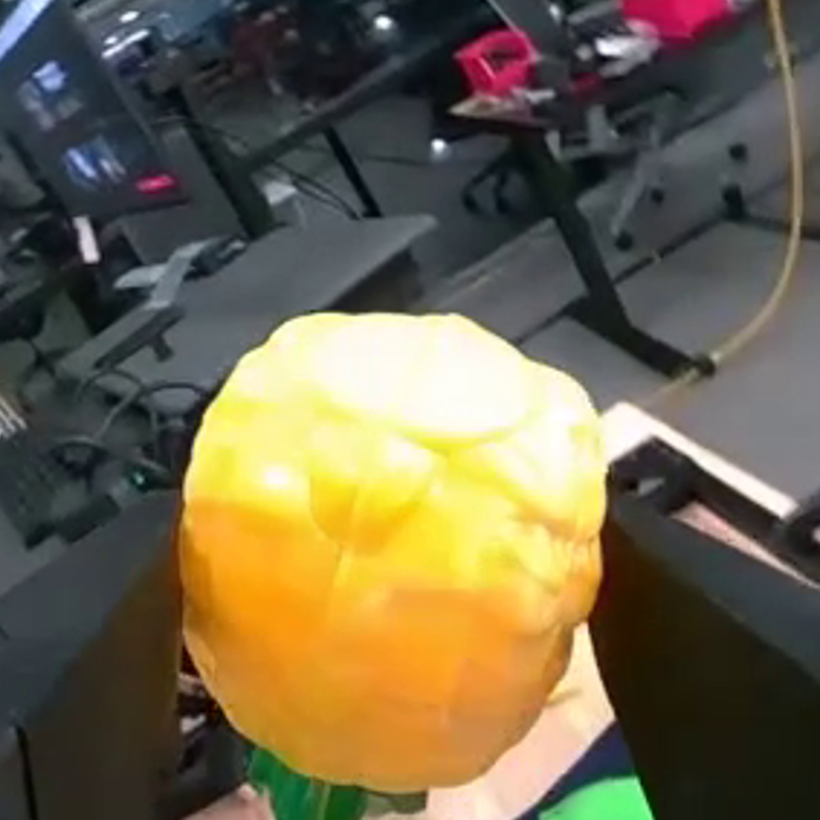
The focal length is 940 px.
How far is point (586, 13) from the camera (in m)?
2.535
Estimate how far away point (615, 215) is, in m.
3.382
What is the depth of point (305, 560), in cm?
8.8
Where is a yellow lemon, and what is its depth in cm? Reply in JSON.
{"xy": [395, 551], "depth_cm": 8.5}
